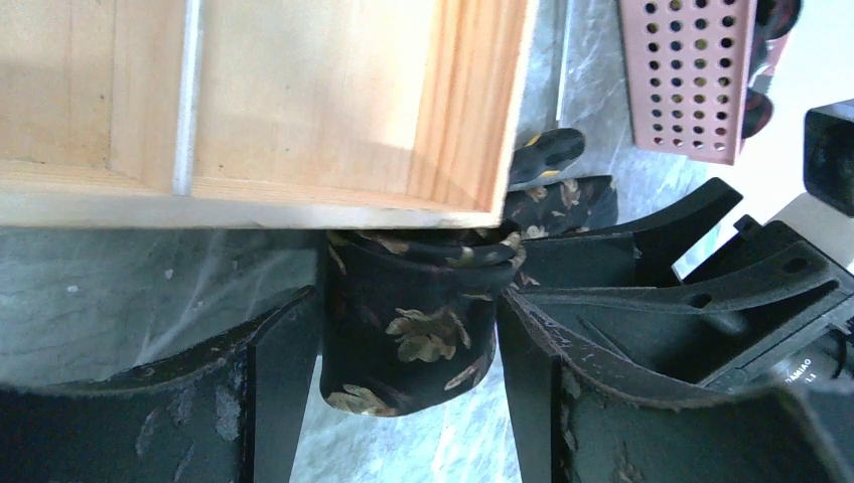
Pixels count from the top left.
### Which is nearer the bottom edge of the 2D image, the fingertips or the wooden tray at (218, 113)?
The fingertips.

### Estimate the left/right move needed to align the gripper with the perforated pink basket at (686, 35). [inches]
Right 7.3 inches.

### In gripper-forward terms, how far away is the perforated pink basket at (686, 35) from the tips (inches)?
8.8 inches.

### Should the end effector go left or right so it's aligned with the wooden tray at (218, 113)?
Left.

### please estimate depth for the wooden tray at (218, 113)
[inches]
5.0 inches.

